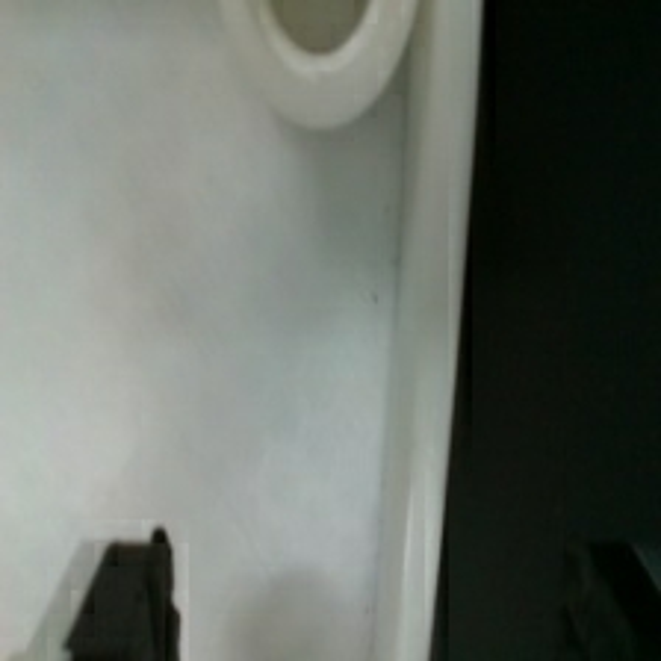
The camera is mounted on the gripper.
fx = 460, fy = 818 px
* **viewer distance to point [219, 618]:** 13.1 cm
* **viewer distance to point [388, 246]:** 11.2 cm
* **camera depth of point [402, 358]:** 11.5 cm
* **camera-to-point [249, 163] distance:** 10.8 cm
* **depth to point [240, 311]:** 11.5 cm
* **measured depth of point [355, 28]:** 10.2 cm
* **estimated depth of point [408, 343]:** 11.2 cm
